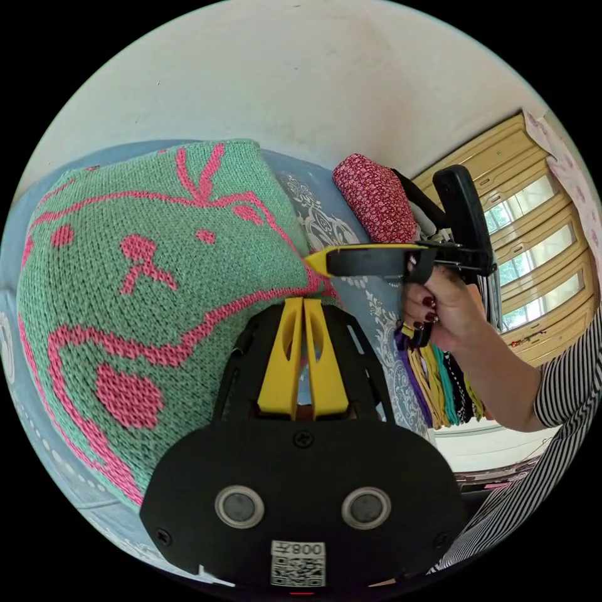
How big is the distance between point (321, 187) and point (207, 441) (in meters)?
0.613

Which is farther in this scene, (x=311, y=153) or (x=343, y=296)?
(x=311, y=153)

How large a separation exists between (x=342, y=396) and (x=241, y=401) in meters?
0.041

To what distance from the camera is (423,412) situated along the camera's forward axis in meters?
0.403

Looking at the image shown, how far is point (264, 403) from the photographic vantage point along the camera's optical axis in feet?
0.204

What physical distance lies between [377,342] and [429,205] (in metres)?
0.729

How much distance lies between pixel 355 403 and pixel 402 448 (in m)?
0.026

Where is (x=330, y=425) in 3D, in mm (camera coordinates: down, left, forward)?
(40, -9, 51)

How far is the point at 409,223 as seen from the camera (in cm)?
50.3

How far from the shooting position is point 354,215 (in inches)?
21.58

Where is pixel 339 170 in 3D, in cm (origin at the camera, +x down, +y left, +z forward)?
(-45.8, -12.3, 48.1)

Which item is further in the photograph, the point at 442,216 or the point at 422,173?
the point at 422,173

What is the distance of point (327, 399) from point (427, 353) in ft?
1.510

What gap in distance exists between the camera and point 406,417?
0.348 metres

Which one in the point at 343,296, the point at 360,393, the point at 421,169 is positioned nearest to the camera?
the point at 360,393

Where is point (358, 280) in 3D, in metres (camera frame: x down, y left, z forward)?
(-0.061, -0.129, 0.397)

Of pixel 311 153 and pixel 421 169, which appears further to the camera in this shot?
pixel 421 169

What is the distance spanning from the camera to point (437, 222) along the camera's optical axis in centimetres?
63.4

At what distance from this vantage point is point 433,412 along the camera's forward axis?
39.5cm

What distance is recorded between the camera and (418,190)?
0.599 m

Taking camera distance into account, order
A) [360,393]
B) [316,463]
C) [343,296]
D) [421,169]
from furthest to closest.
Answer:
[421,169] > [343,296] > [360,393] > [316,463]

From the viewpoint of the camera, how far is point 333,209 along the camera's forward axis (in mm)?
465

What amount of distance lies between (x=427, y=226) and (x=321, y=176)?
543 millimetres
